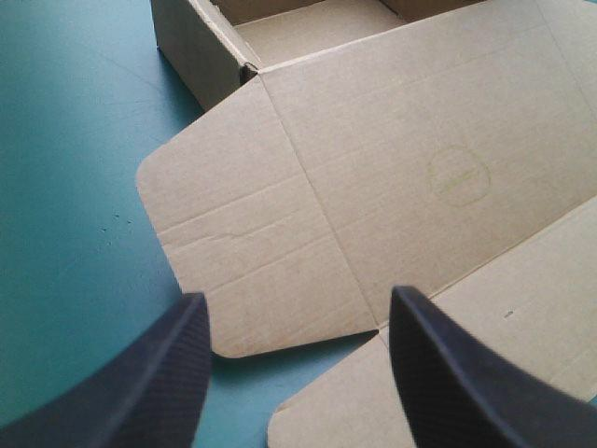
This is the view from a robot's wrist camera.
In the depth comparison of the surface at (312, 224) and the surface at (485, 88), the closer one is the surface at (312, 224).
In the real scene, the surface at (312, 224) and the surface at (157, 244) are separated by 11 cm, point to point.
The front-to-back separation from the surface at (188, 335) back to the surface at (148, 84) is 31 cm.
